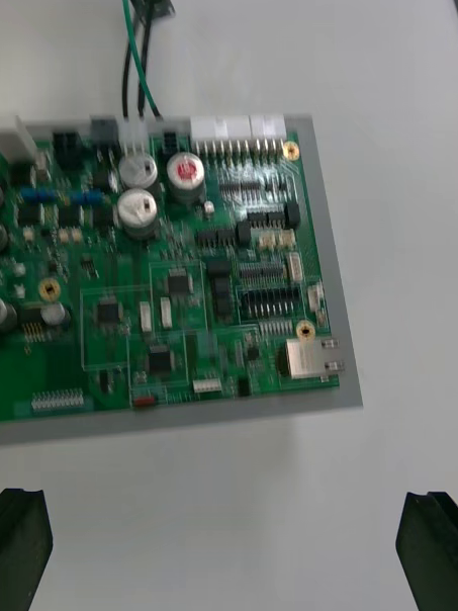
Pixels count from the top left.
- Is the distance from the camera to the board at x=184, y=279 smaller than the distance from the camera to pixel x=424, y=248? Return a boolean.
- true
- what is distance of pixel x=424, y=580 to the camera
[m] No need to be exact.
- 0.08 m
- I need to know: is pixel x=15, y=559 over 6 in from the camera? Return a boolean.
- false
